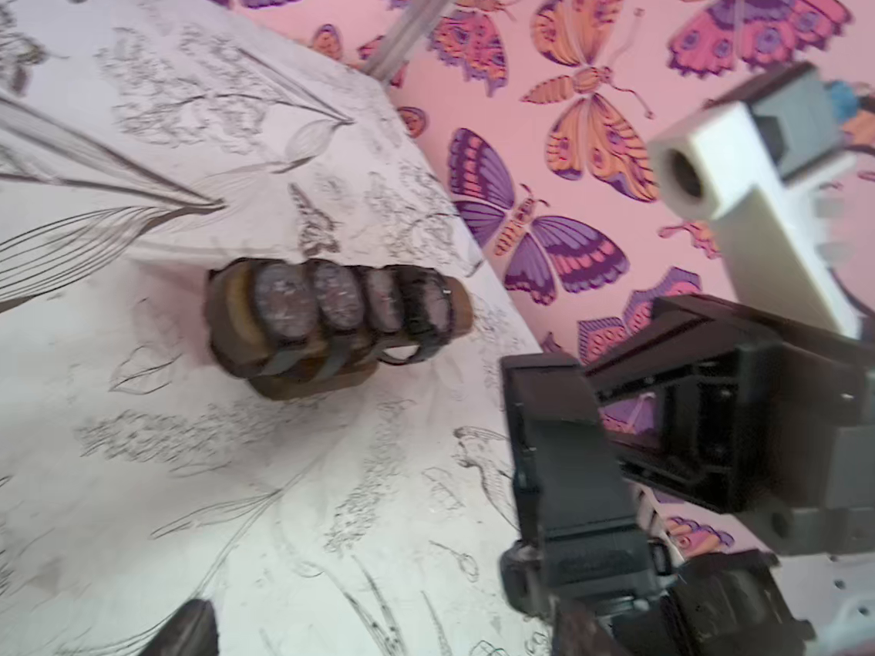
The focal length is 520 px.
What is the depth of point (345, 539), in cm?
32.4
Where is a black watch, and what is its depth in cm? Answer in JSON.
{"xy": [420, 283], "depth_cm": 33.9}
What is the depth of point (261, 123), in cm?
49.4
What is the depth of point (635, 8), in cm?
67.9
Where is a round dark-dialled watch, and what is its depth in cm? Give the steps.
Position in the image: (332, 280)
Edges: (334, 263), (340, 368)
Apparent size = √((340 - 334)² + (368 - 263)²) = 105 px
Real size ≈ 5.5 cm
Depth = focal length · real size / apparent size = 520 · 5.5 / 105 = 27.2 cm
